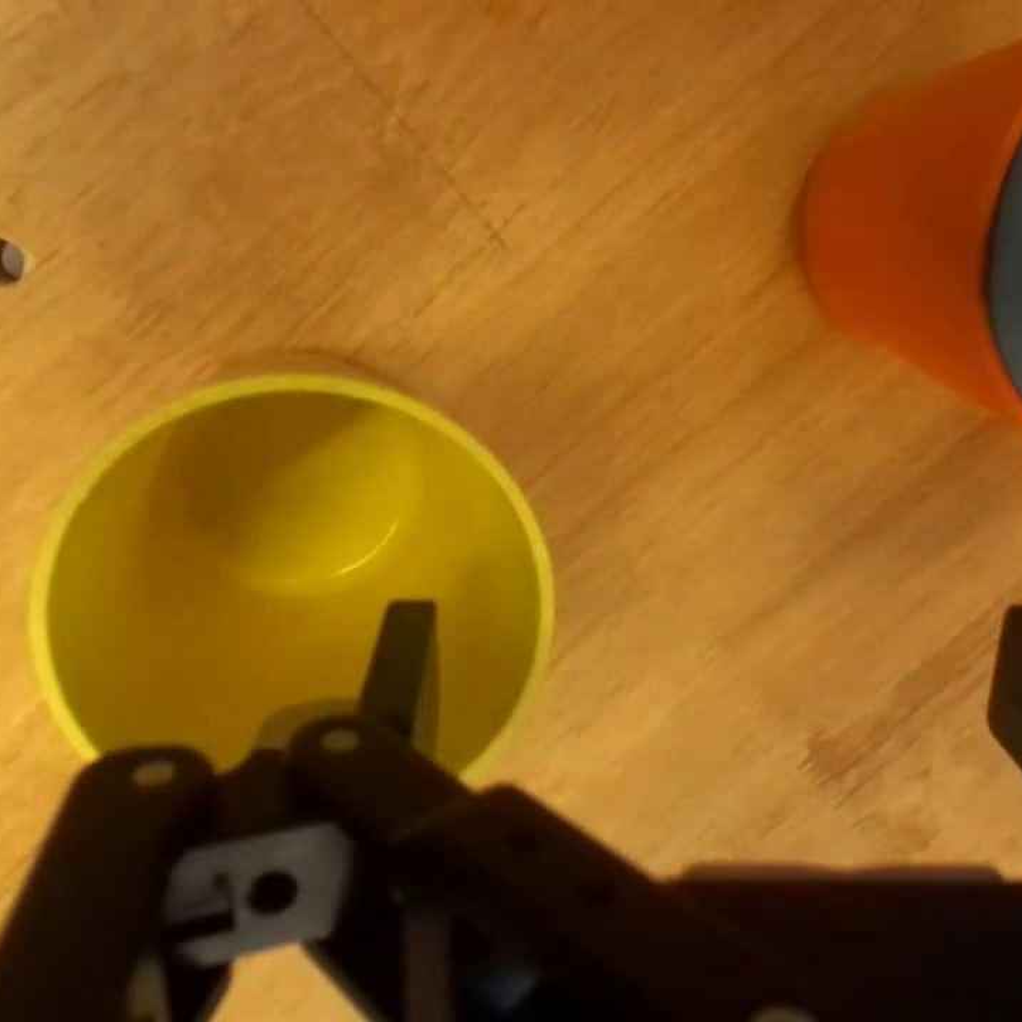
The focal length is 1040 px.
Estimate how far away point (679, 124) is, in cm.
22.7
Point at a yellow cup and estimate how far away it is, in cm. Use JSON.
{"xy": [294, 501], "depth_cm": 23.6}
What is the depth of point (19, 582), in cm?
22.9
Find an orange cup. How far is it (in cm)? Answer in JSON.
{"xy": [913, 165], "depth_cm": 18.6}
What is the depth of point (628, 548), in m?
0.26
